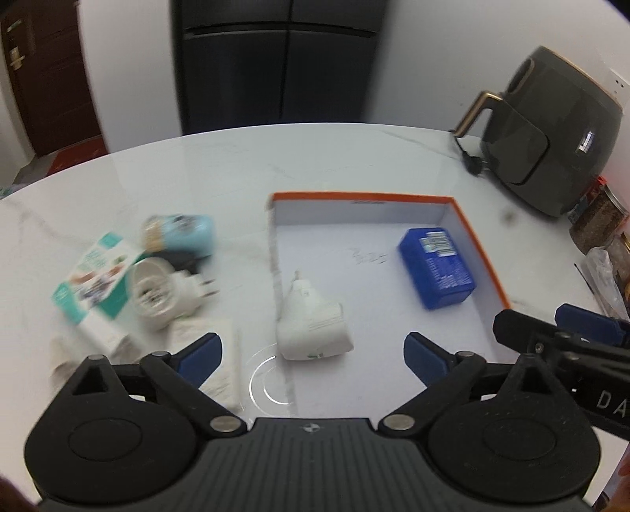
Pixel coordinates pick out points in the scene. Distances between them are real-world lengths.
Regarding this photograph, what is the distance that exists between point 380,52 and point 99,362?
150.3 centimetres

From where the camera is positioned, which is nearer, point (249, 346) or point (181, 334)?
point (181, 334)

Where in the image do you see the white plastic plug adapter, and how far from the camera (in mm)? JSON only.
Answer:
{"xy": [311, 321], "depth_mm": 222}

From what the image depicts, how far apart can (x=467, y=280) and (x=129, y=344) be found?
0.333 metres

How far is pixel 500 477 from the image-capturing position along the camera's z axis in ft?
0.121

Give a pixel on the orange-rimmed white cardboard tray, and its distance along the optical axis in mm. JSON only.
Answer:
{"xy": [362, 196], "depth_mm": 320}

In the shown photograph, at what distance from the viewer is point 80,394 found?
0.064m

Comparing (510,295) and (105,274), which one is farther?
(510,295)

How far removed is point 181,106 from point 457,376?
4.307 ft

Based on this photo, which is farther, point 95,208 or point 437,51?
point 437,51

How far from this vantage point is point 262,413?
0.222 metres

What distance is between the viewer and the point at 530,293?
336 millimetres

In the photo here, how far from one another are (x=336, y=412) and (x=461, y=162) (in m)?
0.507

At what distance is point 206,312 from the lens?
10.55 inches

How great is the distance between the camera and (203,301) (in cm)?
27.4

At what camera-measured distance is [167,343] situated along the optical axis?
244mm

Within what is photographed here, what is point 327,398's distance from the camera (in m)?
0.235

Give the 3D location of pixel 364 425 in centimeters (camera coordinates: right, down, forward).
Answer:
(1.1, 3.5, 5.9)

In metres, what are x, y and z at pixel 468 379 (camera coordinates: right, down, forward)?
(0.047, 0.034, 0.077)
